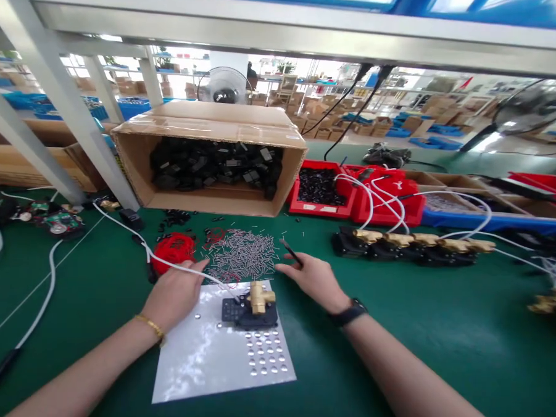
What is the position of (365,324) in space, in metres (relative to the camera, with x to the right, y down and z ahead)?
(0.111, 0.204, 0.301)

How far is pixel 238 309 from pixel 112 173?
42.6cm

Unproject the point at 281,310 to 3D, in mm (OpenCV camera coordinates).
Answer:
(2, 235, 361)

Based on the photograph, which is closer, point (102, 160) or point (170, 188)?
point (102, 160)

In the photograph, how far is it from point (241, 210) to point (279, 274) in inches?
9.40

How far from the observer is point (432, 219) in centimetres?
62.1

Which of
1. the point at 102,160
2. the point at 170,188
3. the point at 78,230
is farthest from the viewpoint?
the point at 170,188

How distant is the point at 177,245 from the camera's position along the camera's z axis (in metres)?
0.399

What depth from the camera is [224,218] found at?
503mm

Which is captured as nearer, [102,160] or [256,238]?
[102,160]

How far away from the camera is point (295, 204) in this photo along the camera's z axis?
0.540 m

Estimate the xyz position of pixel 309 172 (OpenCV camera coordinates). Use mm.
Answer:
(101, -160, 655)

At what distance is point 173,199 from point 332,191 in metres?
0.470

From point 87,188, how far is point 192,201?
322 millimetres

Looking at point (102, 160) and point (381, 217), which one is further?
point (381, 217)

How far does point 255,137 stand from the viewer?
35.4 centimetres

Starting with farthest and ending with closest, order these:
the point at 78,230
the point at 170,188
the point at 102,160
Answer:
the point at 170,188, the point at 78,230, the point at 102,160

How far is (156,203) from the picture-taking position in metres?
0.487

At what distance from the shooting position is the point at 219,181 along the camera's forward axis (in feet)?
1.982

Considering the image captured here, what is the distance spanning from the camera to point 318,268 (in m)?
0.362

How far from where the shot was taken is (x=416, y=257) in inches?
20.19

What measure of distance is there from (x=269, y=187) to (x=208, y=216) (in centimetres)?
21.5

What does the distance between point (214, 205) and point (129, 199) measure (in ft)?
0.732
